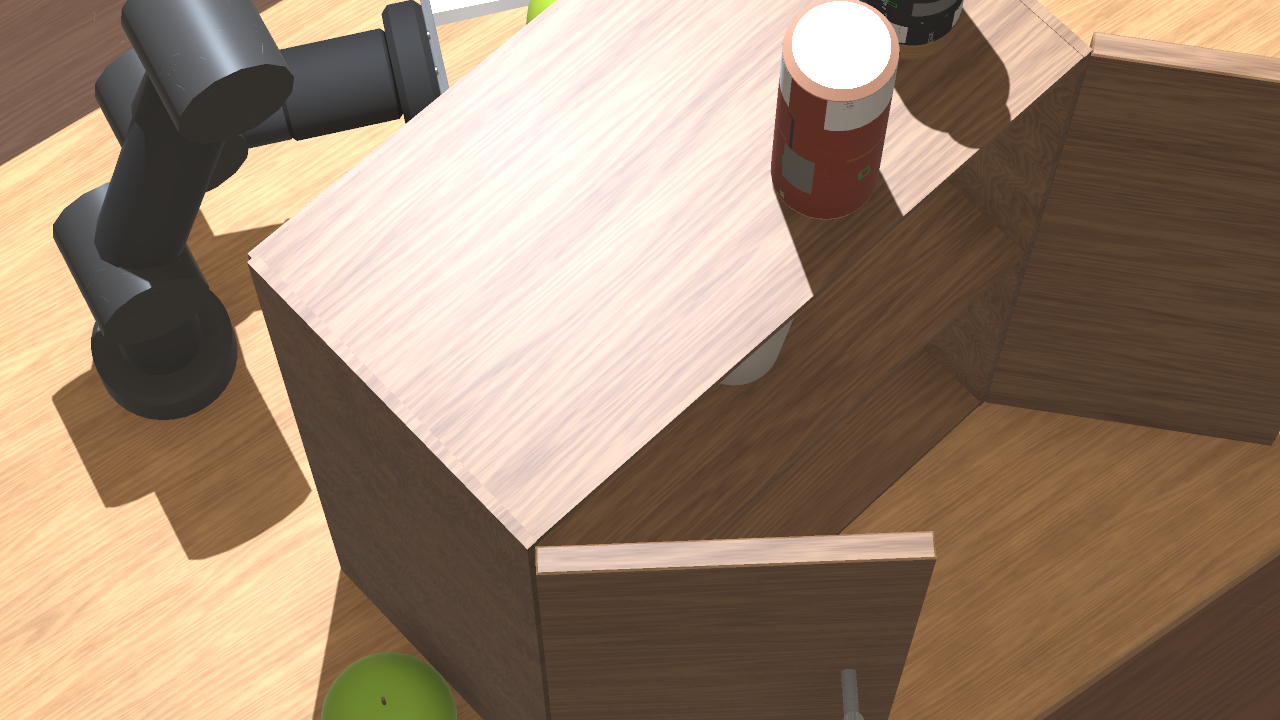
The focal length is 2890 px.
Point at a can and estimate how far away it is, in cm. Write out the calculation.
Position in the image: (833, 107)
Edge pixels: (777, 103), (888, 114)
Size in the image = sqrt((888 - 777)^2 + (114 - 103)^2) = 112 px
Physical size: about 5.1 cm
Distance = focal length * physical size / size in the image = 2890 * 5.1 / 112 = 131.6 cm
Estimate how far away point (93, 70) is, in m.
2.738
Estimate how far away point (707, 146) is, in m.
1.437
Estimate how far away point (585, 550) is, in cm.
135.7
